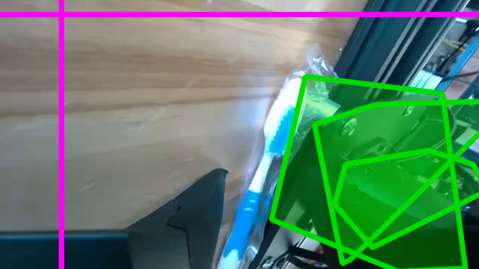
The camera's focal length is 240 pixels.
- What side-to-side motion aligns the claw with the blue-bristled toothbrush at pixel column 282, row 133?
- 0.7 cm right
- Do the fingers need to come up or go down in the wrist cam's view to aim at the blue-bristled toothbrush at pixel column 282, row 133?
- Up
